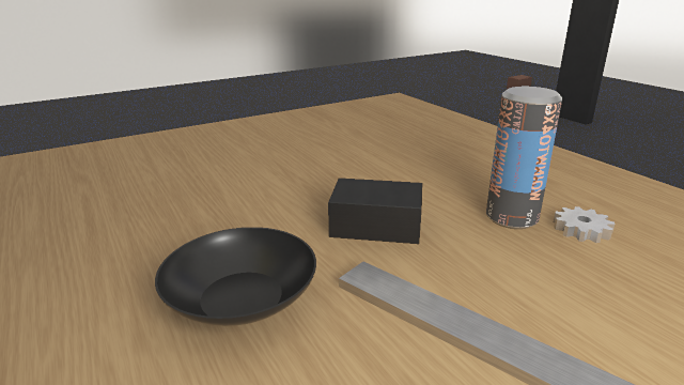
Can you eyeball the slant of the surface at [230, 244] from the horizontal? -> 49 degrees
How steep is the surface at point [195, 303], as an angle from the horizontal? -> 34 degrees
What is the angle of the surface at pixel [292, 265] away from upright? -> 49 degrees
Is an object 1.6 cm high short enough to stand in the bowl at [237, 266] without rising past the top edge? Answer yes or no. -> Yes
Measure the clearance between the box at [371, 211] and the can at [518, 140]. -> 6.9 cm
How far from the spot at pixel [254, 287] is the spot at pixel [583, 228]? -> 31.4 cm
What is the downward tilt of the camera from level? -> 25 degrees
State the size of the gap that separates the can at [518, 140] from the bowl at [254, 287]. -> 20.3 cm
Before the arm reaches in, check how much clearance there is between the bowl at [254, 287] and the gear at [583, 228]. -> 25.3 cm
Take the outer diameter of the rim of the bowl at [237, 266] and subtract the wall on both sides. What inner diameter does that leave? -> 11.8 cm
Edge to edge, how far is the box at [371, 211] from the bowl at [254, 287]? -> 5.6 cm
